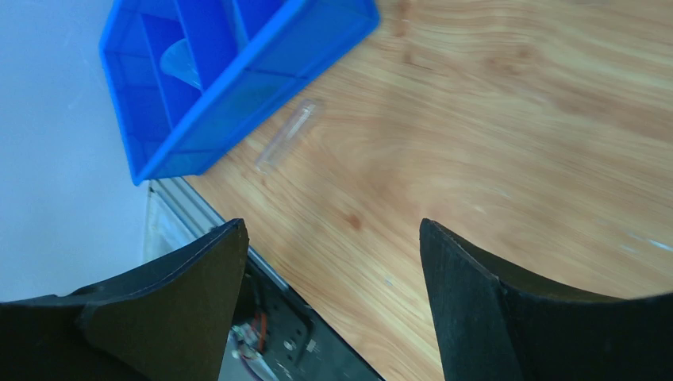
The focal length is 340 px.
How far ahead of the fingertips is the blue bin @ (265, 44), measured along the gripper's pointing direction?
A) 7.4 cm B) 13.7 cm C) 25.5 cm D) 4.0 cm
B

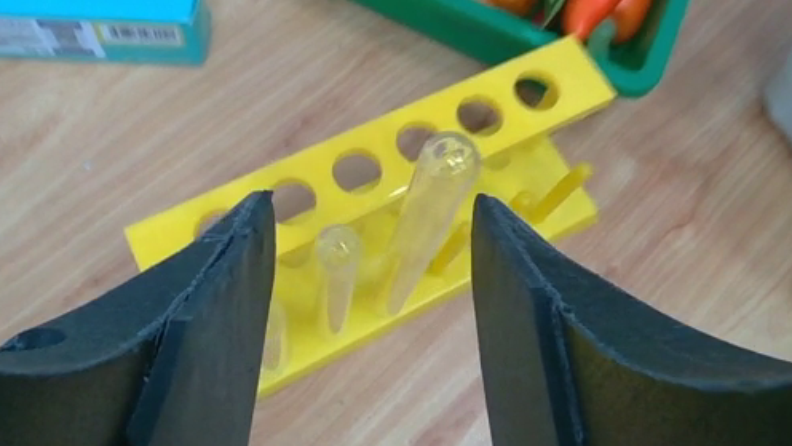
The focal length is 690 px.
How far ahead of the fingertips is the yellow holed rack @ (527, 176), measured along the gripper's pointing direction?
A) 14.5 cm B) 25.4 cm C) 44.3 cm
A

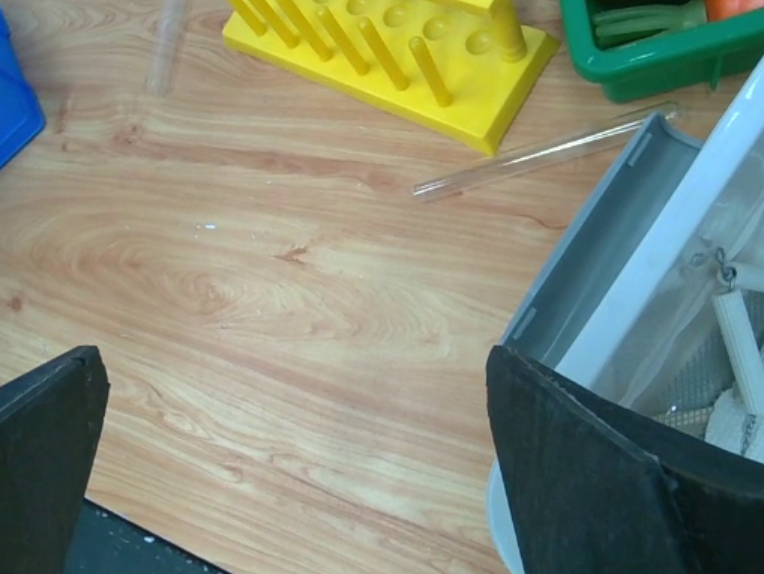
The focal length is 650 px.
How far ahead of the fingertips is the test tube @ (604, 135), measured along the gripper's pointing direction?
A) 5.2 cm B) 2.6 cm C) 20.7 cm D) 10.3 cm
C

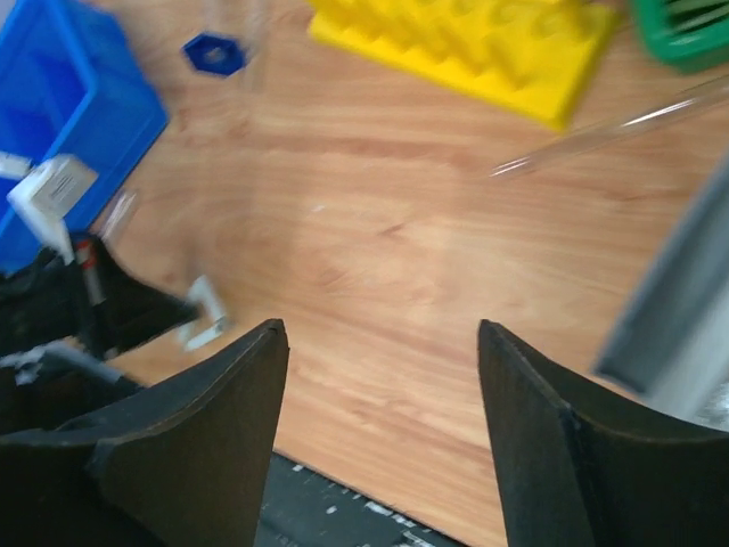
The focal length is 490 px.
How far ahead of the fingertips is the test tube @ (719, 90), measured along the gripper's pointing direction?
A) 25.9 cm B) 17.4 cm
B

